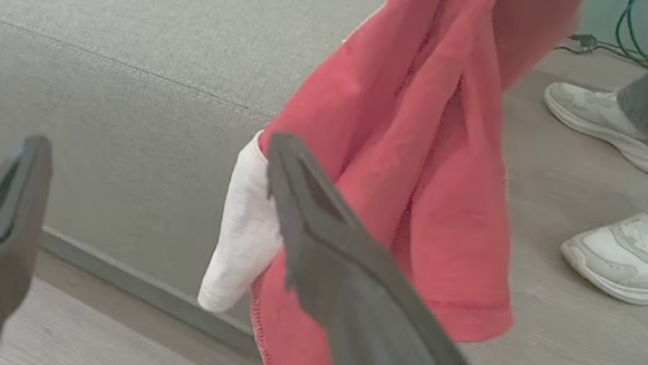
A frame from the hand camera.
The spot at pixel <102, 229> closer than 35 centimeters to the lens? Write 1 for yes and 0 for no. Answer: 0
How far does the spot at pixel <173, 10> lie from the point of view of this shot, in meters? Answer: 0.487 meters or so.
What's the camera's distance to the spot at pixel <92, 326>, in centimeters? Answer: It's roughly 63.3 centimeters from the lens.
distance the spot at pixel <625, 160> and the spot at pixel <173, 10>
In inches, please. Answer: Estimated: 41.9 inches.
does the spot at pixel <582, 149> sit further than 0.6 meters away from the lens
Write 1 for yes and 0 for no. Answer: 1
